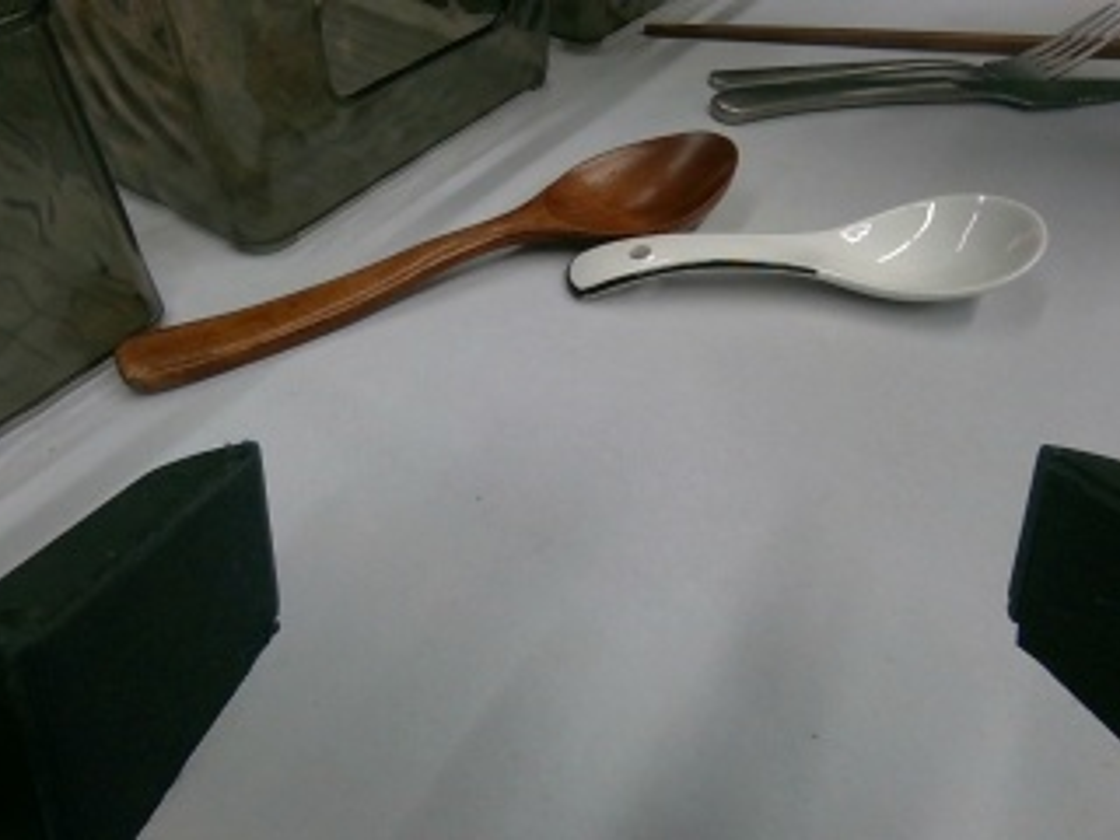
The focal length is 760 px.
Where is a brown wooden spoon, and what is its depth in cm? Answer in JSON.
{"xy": [642, 190], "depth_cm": 22.7}
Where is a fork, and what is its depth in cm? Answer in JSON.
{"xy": [1072, 47], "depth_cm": 34.0}
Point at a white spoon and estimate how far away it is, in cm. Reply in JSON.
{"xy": [946, 246], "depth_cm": 22.0}
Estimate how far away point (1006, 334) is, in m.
0.217
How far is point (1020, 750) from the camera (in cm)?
13.8
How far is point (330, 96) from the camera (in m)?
0.207
